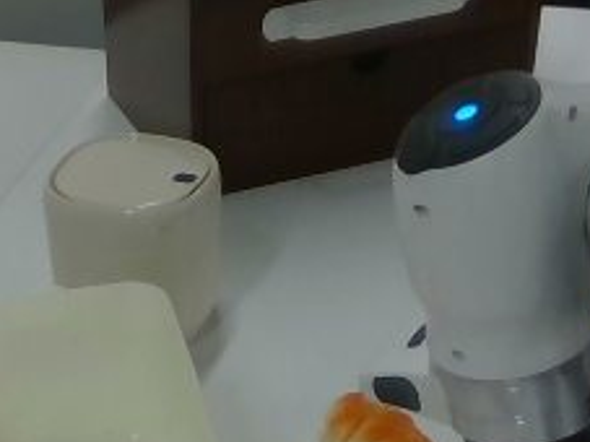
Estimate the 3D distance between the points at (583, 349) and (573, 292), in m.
0.033
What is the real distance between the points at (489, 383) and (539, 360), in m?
0.027
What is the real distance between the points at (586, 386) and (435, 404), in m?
0.079
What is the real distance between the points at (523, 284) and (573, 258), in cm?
2.9
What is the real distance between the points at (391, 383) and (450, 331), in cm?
7.5
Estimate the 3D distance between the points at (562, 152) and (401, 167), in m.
0.073
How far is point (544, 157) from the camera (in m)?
0.724
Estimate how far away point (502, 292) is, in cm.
75.2
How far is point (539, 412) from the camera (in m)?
0.797
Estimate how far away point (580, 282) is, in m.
0.776
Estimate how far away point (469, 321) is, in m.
0.773
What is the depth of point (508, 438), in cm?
81.3
